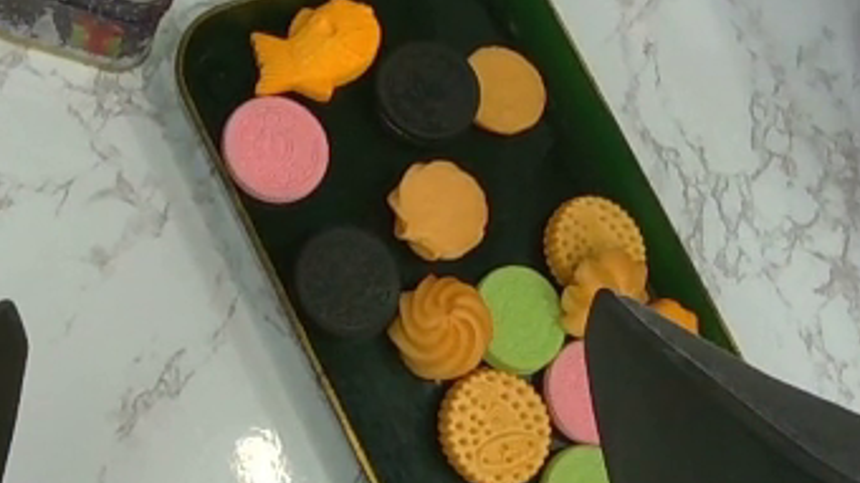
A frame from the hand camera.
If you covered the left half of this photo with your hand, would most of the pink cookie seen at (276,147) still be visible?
no
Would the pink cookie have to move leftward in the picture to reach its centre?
no
